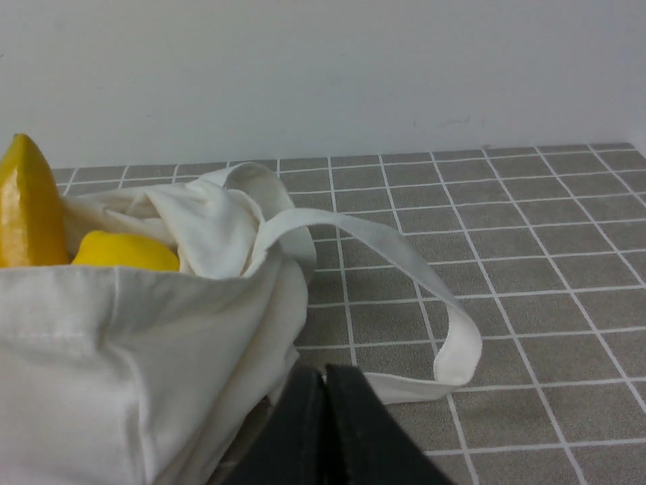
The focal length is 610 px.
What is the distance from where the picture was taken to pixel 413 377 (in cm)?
35.7

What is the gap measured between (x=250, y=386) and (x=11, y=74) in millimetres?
403

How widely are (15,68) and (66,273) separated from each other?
1.204 ft

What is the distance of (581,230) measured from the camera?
0.490m

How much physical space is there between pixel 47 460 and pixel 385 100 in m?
0.431

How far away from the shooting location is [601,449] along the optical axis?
31.7 centimetres

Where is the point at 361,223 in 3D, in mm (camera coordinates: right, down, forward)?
(19, -9, 306)

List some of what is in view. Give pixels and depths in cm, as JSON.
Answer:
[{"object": "bag", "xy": [62, 364], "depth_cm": 26.1}, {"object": "loose strap", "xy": [400, 248], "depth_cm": 31.3}]

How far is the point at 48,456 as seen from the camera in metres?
0.256

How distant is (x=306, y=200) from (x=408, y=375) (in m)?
0.225

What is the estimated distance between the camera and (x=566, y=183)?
554mm

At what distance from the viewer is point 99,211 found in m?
0.350

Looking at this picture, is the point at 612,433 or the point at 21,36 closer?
the point at 612,433

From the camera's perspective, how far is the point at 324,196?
545 mm

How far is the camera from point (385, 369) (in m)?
0.362

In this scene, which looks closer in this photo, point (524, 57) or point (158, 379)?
point (158, 379)

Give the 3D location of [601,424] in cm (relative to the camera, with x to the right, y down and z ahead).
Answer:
(14.6, 9.6, 33.0)

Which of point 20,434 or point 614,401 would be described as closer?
point 20,434
